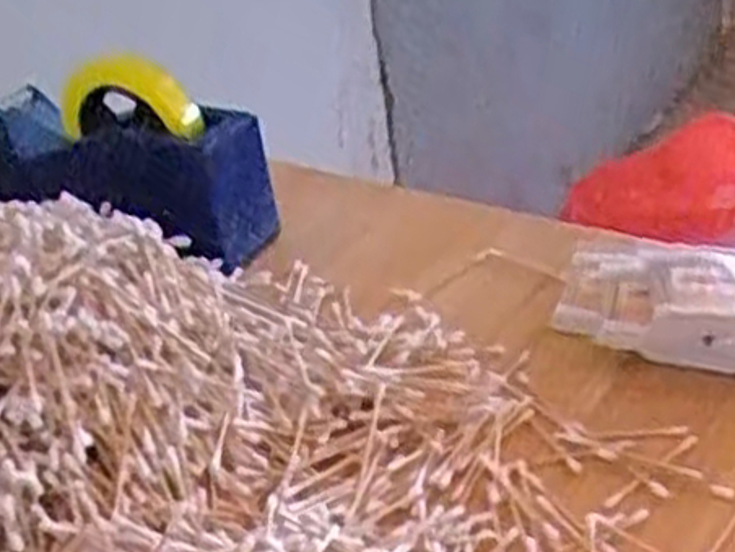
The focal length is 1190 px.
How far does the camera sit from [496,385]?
70.4cm

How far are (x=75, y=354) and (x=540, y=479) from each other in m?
0.252

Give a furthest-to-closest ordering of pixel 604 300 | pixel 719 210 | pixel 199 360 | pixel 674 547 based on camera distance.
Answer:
pixel 719 210 → pixel 604 300 → pixel 199 360 → pixel 674 547

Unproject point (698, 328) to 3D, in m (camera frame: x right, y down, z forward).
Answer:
(0.193, 0.030, 0.686)

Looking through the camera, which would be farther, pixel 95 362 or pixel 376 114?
pixel 376 114

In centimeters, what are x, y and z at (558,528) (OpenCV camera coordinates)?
(9.8, 12.9, 60.4)

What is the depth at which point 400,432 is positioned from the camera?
0.668 m

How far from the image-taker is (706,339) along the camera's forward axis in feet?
2.263

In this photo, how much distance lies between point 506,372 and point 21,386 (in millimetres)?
287

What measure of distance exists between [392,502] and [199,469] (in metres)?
0.102

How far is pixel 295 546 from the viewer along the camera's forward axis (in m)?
0.565

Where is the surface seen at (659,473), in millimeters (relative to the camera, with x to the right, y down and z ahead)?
(158, 107, 637)

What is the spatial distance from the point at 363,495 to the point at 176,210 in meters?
0.301

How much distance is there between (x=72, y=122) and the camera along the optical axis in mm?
857

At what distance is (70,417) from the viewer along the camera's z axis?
0.602 m

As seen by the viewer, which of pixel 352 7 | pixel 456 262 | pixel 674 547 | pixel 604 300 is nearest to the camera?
pixel 674 547

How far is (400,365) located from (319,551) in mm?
182

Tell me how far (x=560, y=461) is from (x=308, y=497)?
14.0cm

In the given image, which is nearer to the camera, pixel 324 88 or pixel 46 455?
pixel 46 455

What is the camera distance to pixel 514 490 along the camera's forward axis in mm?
627

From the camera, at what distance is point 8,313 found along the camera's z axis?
60.4 centimetres

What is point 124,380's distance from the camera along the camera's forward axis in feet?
2.052

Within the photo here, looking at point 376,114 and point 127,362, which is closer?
point 127,362
